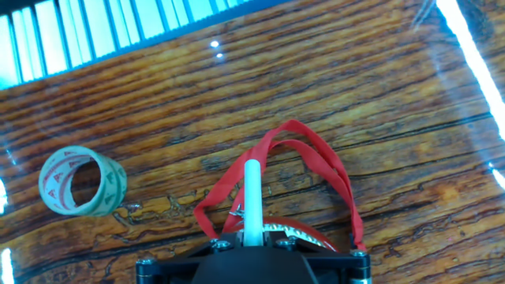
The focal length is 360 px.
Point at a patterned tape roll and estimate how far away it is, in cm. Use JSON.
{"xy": [71, 157], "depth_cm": 47.9}
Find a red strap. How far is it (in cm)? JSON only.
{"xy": [323, 162], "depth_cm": 46.7}
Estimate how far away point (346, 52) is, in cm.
51.5
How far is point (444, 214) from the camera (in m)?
0.454
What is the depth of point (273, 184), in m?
0.483
